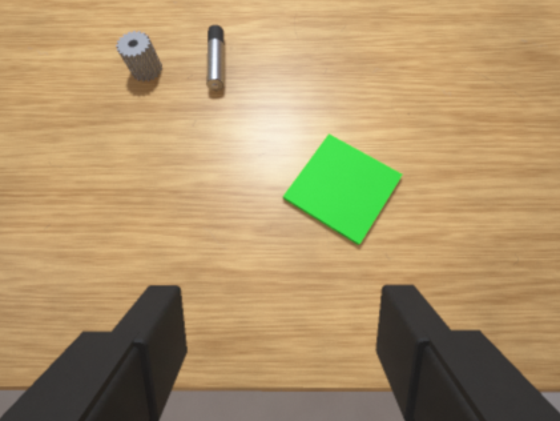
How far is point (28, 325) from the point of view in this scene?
151 millimetres

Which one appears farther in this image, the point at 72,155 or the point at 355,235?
the point at 72,155

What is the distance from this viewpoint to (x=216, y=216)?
0.169m

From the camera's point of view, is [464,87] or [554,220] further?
[464,87]

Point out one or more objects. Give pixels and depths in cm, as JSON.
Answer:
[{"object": "battery", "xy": [214, 57], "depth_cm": 19.4}, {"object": "gear", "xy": [140, 56], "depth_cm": 18.6}, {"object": "tile", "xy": [342, 188], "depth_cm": 16.9}]

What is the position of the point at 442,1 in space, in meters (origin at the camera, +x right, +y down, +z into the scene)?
(0.113, -0.144, 0.221)

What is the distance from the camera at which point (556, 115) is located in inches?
7.33

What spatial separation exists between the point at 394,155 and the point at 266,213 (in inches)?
3.16

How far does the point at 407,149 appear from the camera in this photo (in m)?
0.180

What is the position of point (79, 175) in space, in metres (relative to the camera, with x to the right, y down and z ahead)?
(-0.114, -0.020, 0.180)

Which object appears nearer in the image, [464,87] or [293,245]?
[293,245]

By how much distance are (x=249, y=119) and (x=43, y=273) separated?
0.451ft

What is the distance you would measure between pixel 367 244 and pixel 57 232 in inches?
6.44

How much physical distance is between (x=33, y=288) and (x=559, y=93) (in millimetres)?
314

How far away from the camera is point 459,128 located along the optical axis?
0.185 metres

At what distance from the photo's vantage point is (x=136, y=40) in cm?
18.9

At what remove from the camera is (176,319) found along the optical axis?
0.090 m

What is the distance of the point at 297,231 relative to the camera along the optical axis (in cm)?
16.5
